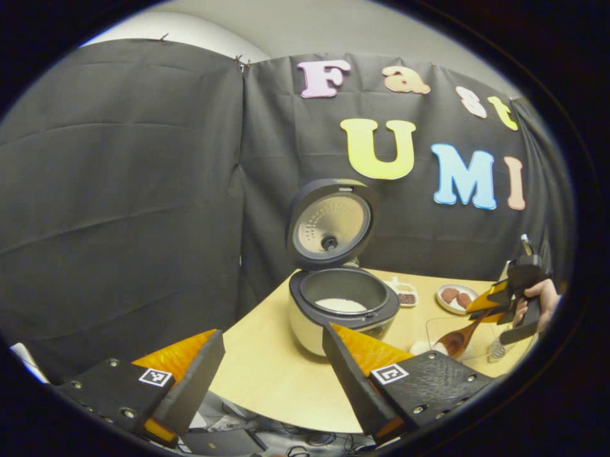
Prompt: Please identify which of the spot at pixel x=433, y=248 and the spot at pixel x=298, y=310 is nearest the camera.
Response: the spot at pixel x=298, y=310

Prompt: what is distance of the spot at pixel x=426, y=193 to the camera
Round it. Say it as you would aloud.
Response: eighty-four centimetres

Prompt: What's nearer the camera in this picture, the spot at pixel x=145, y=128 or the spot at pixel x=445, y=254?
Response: the spot at pixel x=145, y=128

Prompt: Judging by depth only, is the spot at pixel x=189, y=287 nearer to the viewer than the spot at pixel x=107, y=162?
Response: no

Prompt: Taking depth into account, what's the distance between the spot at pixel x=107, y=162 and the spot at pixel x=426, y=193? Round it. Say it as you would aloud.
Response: one hundred thirty-five centimetres

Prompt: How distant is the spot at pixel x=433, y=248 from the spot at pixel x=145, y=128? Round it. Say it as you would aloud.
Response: one hundred forty-four centimetres

